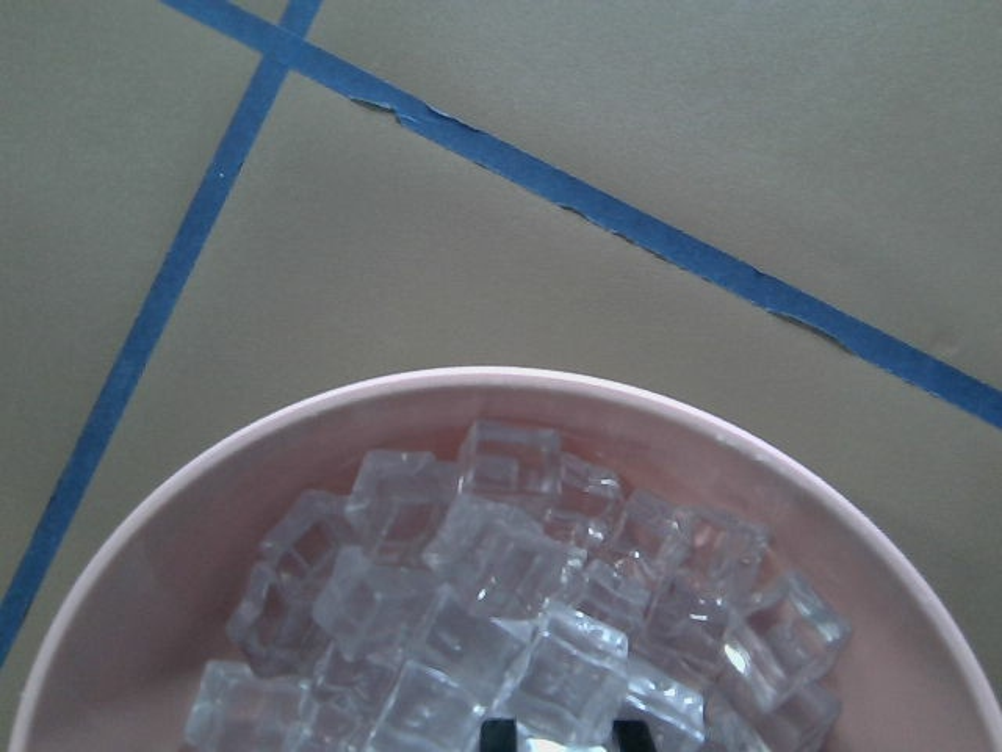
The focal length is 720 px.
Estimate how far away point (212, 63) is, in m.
0.24
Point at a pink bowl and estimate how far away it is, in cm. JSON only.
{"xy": [136, 627], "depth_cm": 16.7}
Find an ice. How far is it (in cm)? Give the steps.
Location: (569, 693)
Opposite edges: (527, 660), (618, 702)
Apparent span = √((618 - 527)² + (702 - 660)²) = 100 px
Actual span ≈ 2.3 cm
Depth = focal length × actual span / apparent span = 720 × 2.3 / 100 = 16.6 cm
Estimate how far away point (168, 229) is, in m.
0.24
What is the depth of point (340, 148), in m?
0.24
